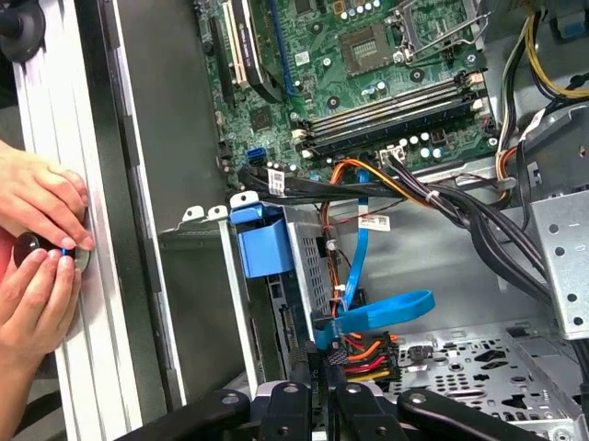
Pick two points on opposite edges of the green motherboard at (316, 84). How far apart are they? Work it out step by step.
Real size ≈ 25.2 cm
Endpoints: (212, 95), (484, 67)
Size in pixels = √((484 − 212)² + (95 − 67)²) = 273 px
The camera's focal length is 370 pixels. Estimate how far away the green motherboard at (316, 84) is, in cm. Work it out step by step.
Depth = focal length × real size ÷ size in pixels = 370 × 25.2 ÷ 273 = 34.2 cm
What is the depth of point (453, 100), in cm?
28.6
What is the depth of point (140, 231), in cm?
21.2
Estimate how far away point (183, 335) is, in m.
0.243
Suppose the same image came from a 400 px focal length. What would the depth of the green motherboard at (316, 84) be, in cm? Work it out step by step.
Depth = focal length × real size ÷ size in pixels = 400 × 25.2 ÷ 273 = 36.9 cm
